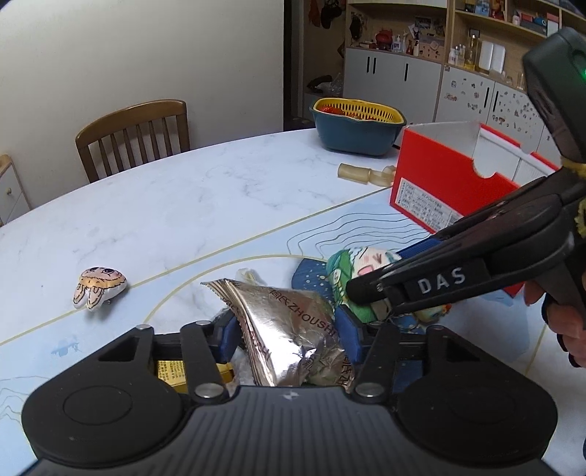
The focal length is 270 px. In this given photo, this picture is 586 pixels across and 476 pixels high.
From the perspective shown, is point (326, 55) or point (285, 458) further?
point (326, 55)

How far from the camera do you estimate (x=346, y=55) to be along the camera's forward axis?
2051mm

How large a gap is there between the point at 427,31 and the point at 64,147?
2.62 metres

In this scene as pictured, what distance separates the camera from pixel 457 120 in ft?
4.99

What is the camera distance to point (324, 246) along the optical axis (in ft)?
0.93

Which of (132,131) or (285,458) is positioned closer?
(285,458)

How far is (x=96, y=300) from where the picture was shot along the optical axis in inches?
7.47

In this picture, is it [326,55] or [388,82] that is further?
[326,55]

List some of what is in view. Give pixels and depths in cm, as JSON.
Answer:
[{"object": "marble table", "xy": [205, 204], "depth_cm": 33.8}, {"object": "small bunny-faced plush", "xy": [99, 287], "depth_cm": 19.6}, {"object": "yellow box", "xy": [171, 369], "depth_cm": 14.5}, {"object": "open red box", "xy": [446, 182], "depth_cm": 25.8}, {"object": "silver foil snack bag", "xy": [289, 322], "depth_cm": 13.1}, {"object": "wooden chair", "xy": [135, 118], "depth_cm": 82.7}]

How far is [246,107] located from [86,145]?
727 mm

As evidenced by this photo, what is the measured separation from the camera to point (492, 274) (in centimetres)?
7.8

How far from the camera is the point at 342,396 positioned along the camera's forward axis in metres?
0.06

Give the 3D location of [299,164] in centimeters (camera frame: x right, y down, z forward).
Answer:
(1.5, -12.9, 43.2)

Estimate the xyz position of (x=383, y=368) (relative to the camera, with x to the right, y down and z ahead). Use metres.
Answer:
(0.026, 0.035, 0.067)

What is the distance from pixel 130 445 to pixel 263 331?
0.296 ft

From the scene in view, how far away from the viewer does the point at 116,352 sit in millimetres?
72

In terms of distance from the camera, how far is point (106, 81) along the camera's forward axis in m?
0.72

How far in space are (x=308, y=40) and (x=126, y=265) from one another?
10.188ft
